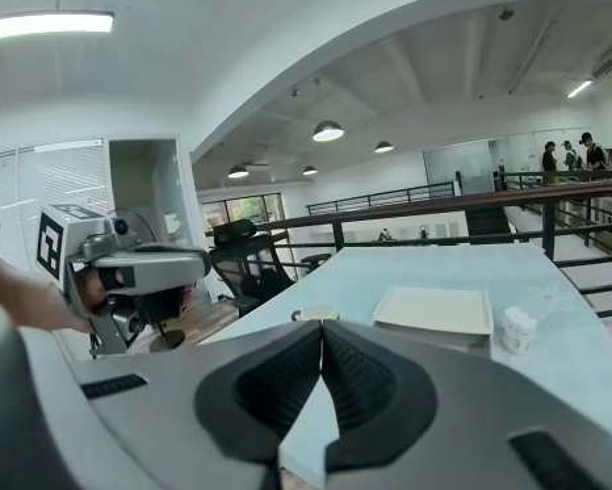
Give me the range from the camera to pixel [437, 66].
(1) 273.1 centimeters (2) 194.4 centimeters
(1)
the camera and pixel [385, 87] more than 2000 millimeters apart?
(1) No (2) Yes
(2)
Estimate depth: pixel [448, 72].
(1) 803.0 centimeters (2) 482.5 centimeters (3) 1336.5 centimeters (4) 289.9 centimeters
(4)
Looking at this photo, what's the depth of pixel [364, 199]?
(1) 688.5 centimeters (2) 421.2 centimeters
(1)
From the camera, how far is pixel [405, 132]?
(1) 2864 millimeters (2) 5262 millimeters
(2)
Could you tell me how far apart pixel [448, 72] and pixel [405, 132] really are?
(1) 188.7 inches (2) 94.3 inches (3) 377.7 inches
(2)
